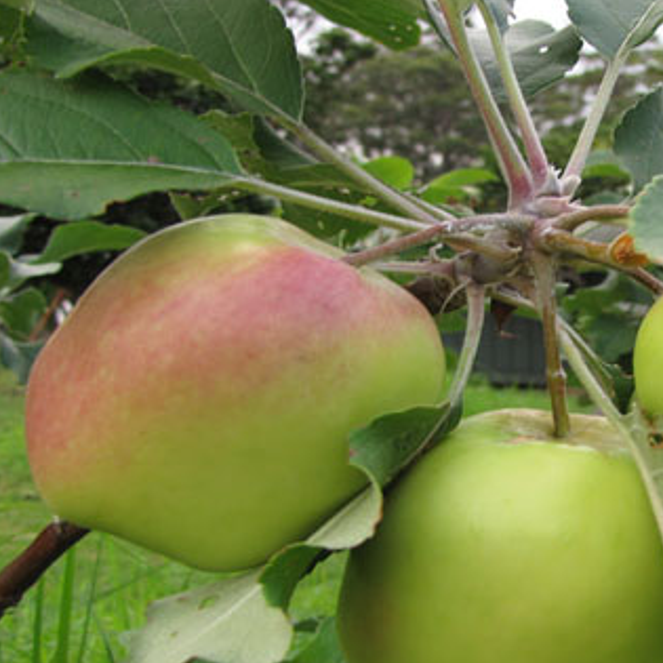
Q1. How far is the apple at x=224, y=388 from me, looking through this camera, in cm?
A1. It's about 28.3 cm away.

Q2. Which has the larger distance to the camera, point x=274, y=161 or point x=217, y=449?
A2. Point x=274, y=161 is the more distant one.

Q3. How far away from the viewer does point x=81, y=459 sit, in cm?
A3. Roughly 29.2 cm from the viewpoint.

